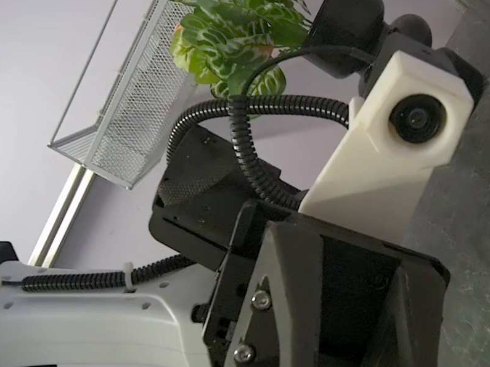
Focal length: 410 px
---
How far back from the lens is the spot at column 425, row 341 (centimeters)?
about 12.7 cm
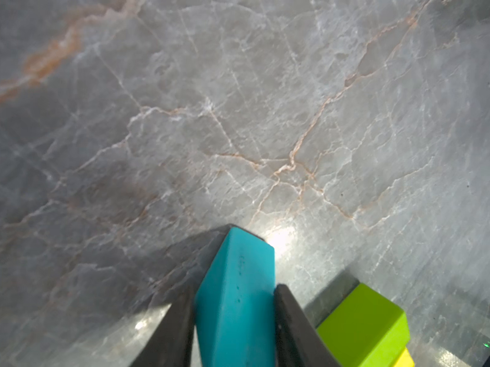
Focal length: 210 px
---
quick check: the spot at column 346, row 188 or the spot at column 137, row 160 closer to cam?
the spot at column 137, row 160
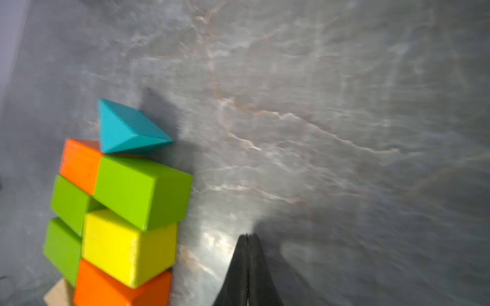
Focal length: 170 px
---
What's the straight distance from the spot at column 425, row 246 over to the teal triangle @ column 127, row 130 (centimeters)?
about 16.0 cm
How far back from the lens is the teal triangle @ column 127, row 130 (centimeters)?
about 10.9 cm
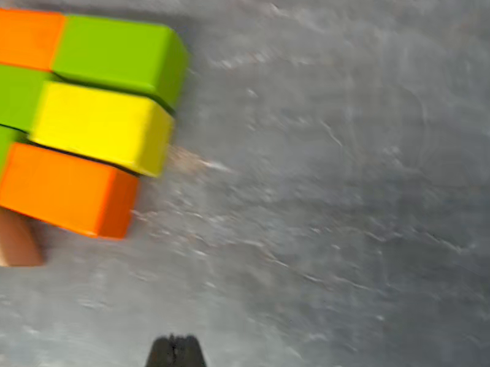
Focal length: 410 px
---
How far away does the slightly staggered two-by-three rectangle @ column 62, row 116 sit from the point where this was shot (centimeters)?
about 18.7 cm
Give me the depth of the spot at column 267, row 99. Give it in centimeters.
about 20.4 cm
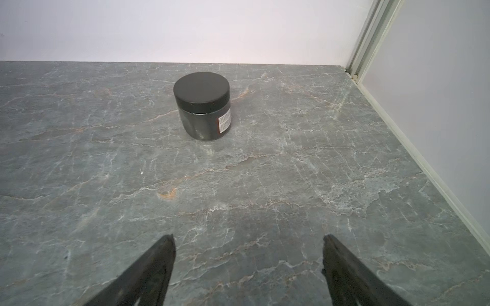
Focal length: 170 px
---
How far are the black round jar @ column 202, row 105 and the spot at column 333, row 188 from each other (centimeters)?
about 17.5 cm
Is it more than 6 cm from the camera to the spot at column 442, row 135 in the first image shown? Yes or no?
yes
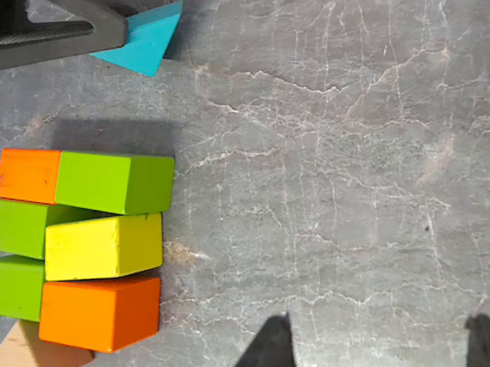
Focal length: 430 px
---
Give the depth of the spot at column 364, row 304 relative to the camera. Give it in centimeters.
about 21.0 cm
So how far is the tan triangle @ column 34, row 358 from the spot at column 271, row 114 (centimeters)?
about 18.7 cm
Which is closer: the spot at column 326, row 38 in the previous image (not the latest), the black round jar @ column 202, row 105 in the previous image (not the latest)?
the black round jar @ column 202, row 105 in the previous image (not the latest)
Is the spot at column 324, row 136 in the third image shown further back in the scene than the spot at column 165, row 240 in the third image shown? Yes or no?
no
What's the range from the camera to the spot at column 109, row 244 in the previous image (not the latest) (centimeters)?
about 15.6 cm
